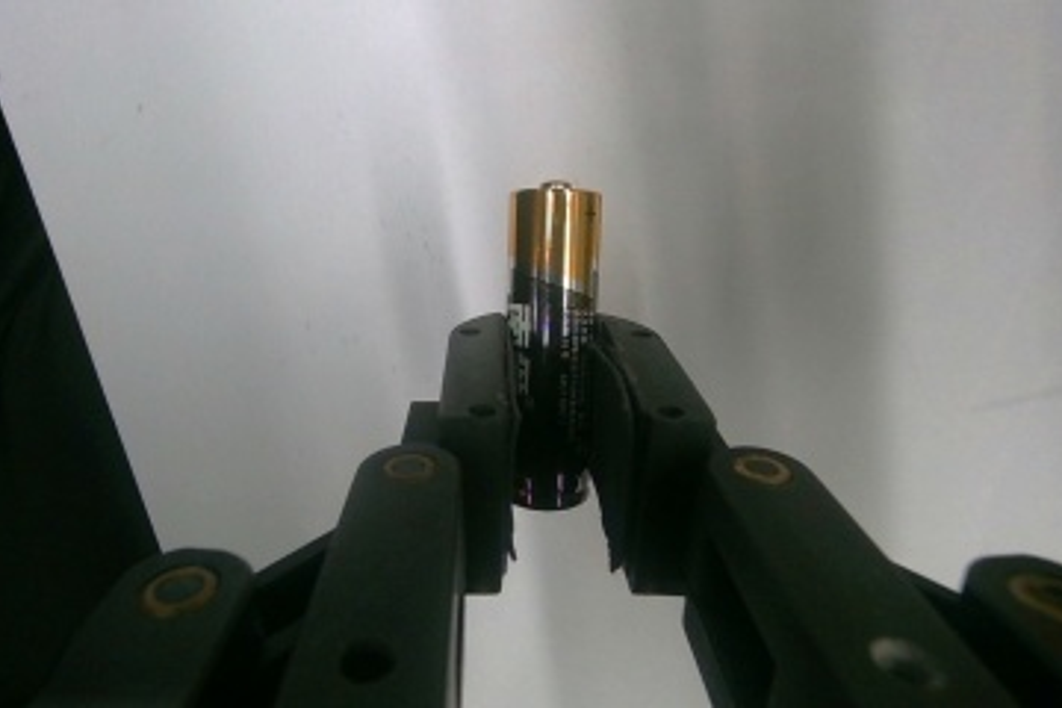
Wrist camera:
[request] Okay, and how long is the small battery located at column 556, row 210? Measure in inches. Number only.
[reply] 2.1
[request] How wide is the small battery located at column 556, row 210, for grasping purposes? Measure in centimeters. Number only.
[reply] 1.1
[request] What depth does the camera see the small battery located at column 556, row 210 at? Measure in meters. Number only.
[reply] 0.096
